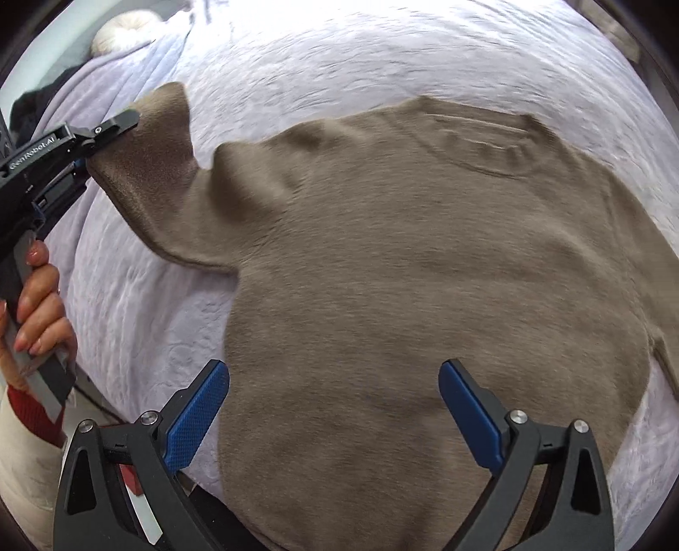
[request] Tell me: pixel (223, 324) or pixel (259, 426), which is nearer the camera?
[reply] pixel (259, 426)
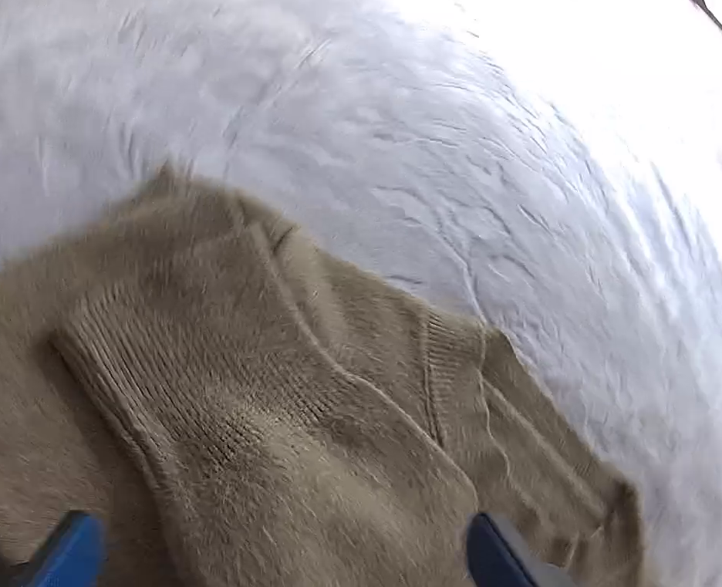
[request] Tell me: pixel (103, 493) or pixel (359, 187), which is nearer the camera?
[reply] pixel (103, 493)
